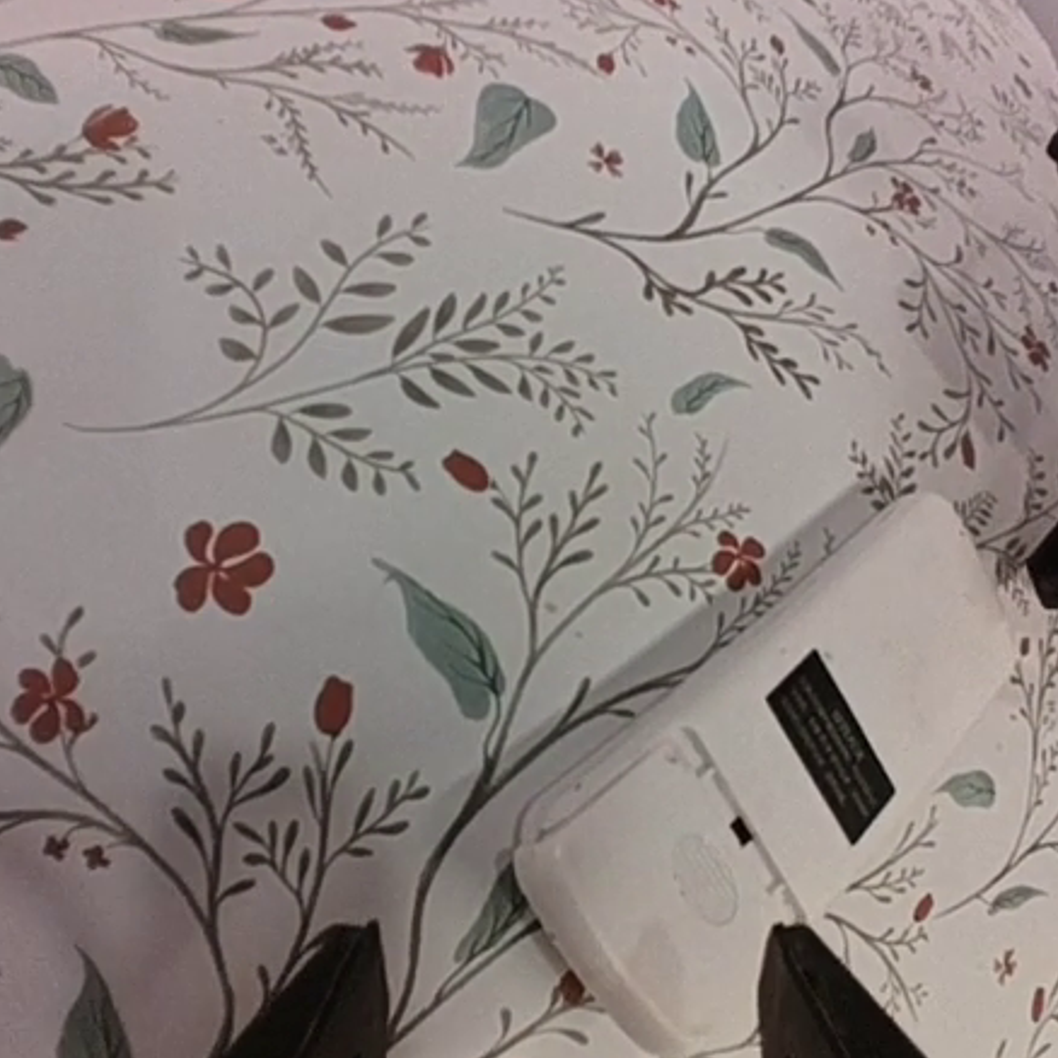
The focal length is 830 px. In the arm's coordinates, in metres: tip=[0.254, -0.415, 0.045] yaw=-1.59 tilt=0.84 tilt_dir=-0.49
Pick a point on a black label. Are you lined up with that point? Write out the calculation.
Black label: at (812, 713)
Where the gripper would land if it went straight down: (459, 920)
Gap right in the image ≈ 0.063 m
Gap up in the image ≈ 0.036 m
Image right, in the arm's axes = (cos(yaw), sin(yaw)) = (cos(-1.59), sin(-1.59)) = (-0.019, -1.000)
Image up, in the arm's axes = (-sin(yaw), cos(yaw)) = (1.000, -0.019)
Move = gap right × image right + gap up × image up = 0.063 × (-0.019, -1.000) + 0.036 × (1.000, -0.019) = (0.035, -0.064) m
New position = tip + move = (0.254, -0.415) + (0.035, -0.064) = (0.289, -0.479) m
Distance to move = √(0.035² + (-0.064)²) = 0.073 m
Lined up (within 0.02 m)? 0.073 ≥ 0.02, so no
